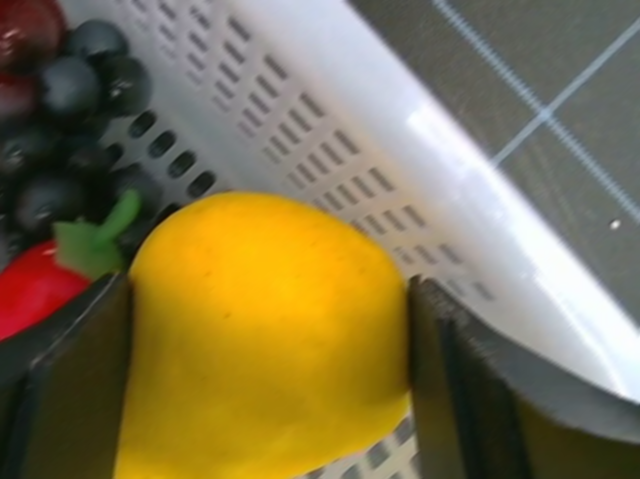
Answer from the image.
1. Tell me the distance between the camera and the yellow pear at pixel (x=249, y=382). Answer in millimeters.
118mm
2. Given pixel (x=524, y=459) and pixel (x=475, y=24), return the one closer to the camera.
Pixel (x=524, y=459)
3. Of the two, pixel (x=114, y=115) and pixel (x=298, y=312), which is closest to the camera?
Pixel (x=298, y=312)
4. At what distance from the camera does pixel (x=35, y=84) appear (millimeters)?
149mm
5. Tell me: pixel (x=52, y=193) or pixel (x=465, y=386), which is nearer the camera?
Pixel (x=465, y=386)
